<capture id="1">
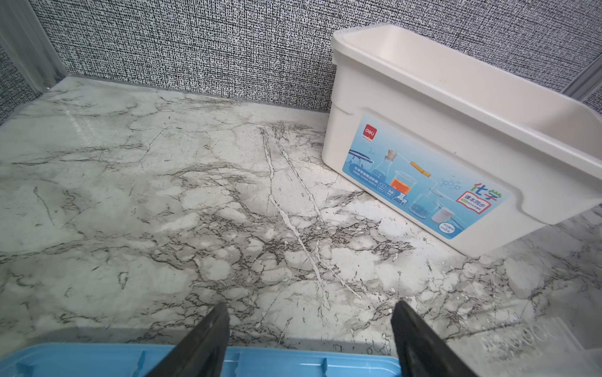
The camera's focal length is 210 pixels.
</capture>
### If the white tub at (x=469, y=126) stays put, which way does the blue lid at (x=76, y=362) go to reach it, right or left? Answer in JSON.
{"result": "right"}

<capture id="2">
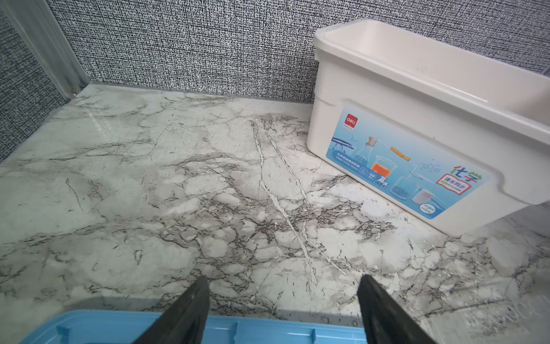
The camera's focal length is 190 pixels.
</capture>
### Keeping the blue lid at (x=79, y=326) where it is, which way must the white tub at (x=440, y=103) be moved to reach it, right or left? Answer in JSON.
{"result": "left"}

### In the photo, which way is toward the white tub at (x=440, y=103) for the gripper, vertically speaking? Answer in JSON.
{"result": "up"}

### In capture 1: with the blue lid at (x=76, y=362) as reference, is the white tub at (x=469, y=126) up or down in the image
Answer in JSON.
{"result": "up"}

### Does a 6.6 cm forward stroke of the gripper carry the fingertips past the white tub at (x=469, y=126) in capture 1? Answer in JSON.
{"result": false}

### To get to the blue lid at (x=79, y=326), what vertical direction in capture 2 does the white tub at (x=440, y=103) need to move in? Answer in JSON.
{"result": "down"}

